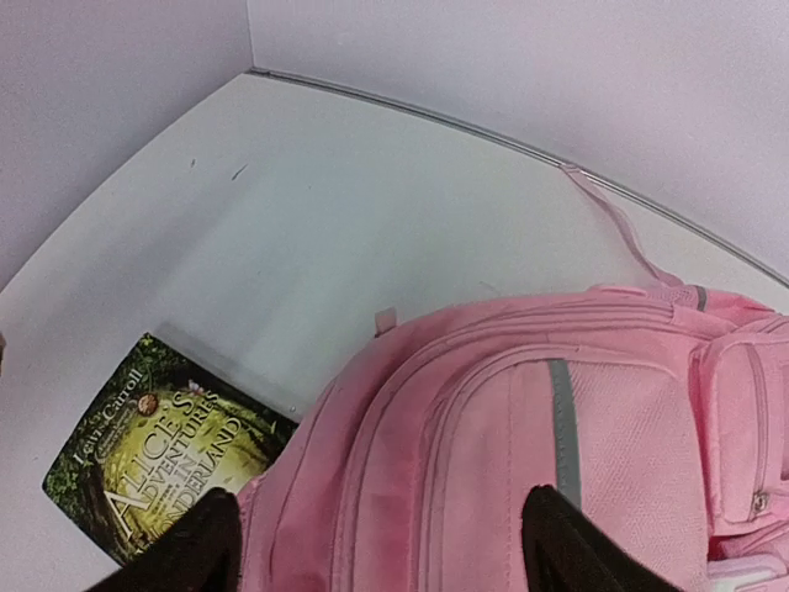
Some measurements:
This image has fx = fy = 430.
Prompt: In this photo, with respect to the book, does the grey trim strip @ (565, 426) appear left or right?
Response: Right

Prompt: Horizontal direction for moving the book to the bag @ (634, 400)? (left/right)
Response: Right

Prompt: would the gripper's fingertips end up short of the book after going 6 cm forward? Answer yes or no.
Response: Yes

